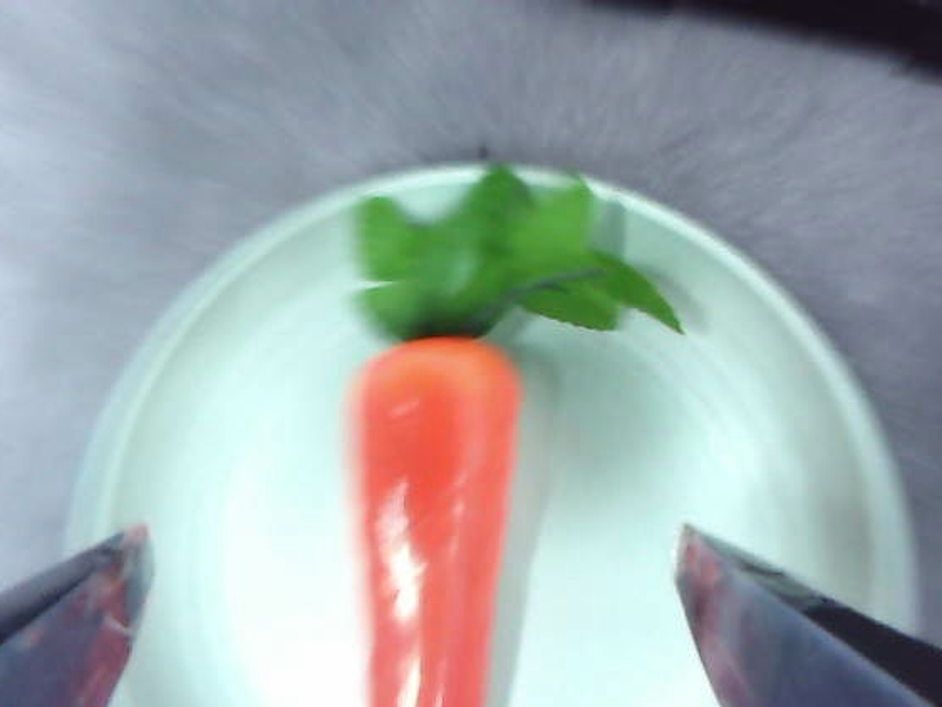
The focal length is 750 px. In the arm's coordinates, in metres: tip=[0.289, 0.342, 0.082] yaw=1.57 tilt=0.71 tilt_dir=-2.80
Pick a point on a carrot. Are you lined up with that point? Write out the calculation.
Carrot: pixel (436, 501)
Where the gripper would land if lowered vertically: (489, 571)
Gap right in the picture: about -0.006 m
Gap up in the picture: about 0.014 m
Picture right, in the arm's axes = (cos(yaw), sin(yaw)) = (cos(1.57), sin(1.57)) = (0.001, 1.000)
Picture up, in the arm's axes = (-sin(yaw), cos(yaw)) = (-1.000, 0.001)
Move = gap right * picture right + gap up * picture up = -0.006 * (0.001, 1.000) + 0.014 * (-1.000, 0.001) = (-0.014, -0.006) m
Goal = tip + move = (0.289, 0.342) + (-0.014, -0.006) = (0.275, 0.336) m
Distance to move = sqrt((-0.014)^2 + (-0.006)^2) = 0.015 m
Lined up (within 0.02 m)? 0.015 < 0.02, so yes
